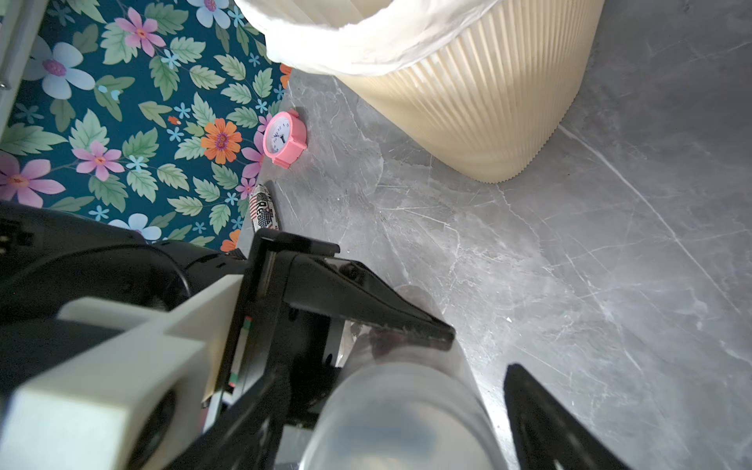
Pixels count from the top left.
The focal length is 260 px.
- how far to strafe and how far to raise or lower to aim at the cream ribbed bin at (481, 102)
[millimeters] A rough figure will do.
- Right 66 mm, up 79 mm
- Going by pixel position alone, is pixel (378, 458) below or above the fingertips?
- Below
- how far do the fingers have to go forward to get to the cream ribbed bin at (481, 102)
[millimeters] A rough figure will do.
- 148 mm
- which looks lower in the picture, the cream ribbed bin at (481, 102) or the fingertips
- The fingertips
